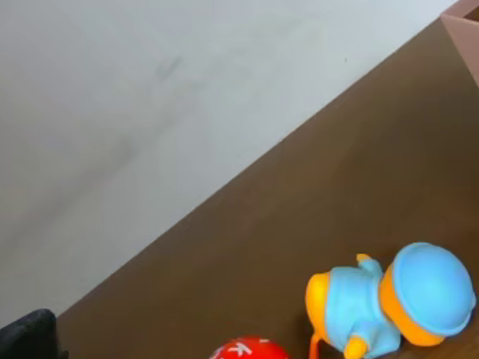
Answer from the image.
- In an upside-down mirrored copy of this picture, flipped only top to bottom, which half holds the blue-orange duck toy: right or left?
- right
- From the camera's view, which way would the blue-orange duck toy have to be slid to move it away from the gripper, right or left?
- right
